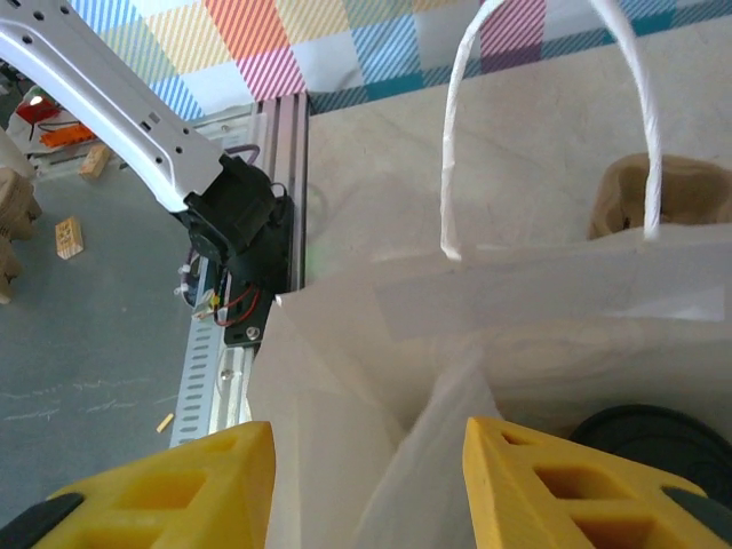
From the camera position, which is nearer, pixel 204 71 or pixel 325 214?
pixel 325 214

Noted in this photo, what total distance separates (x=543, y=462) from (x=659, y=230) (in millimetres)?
112

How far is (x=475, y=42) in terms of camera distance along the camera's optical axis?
638 mm

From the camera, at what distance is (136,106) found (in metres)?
0.35

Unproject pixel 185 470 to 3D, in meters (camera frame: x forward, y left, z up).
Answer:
(0.071, 0.028, -0.031)

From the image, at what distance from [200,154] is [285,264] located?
15.5cm

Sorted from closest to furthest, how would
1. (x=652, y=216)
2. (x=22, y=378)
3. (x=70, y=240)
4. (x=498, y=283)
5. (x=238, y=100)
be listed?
(x=652, y=216) → (x=498, y=283) → (x=22, y=378) → (x=70, y=240) → (x=238, y=100)

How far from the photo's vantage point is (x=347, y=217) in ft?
1.76

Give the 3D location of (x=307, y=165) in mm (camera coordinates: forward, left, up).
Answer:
(604, 72, 149)

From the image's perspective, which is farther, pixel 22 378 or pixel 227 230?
pixel 22 378

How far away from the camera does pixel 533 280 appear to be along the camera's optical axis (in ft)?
0.56

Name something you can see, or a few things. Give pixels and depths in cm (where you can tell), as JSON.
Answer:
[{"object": "white paper bag", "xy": [538, 309], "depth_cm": 18.4}, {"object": "thin white handle", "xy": [450, 137]}]

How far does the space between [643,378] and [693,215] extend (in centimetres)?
24.9

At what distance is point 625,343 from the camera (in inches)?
7.79

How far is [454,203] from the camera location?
0.51 meters

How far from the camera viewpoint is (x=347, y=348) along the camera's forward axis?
0.649 ft

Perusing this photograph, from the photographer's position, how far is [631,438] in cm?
22.6
